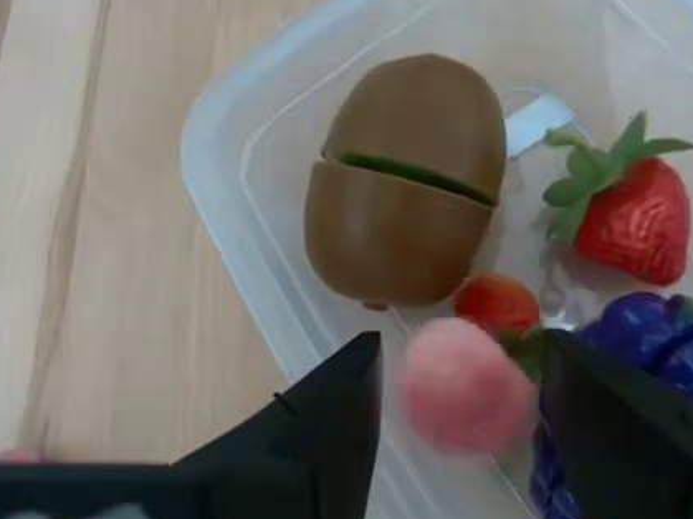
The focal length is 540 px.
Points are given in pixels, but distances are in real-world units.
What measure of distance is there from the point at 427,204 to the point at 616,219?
0.160ft

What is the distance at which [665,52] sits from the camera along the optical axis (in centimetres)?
16.0

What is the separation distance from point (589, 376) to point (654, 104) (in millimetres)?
119

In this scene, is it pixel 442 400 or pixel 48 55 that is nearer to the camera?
pixel 442 400

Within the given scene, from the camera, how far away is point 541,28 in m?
0.17

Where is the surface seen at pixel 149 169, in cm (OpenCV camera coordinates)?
(-7.0, -3.3, 20.3)

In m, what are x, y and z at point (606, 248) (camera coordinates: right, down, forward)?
(0.066, -0.003, 0.129)

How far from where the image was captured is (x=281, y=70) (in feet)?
0.65

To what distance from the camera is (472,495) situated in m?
0.15

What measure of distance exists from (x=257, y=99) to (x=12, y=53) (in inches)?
4.49

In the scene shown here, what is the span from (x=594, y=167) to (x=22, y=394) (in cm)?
19.8

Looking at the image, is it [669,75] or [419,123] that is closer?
[419,123]

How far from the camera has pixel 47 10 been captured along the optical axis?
23.6 centimetres

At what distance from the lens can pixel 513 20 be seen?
17.7cm

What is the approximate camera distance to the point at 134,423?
0.18 meters

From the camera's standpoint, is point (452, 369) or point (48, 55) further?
point (48, 55)

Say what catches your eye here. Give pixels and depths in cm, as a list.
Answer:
- small red fruit (498, 304): 13.1 cm
- brown kiwi (406, 176): 12.3 cm
- strawberry (630, 217): 12.4 cm
- pink round fruit (467, 385): 11.0 cm

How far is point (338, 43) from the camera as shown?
194 millimetres
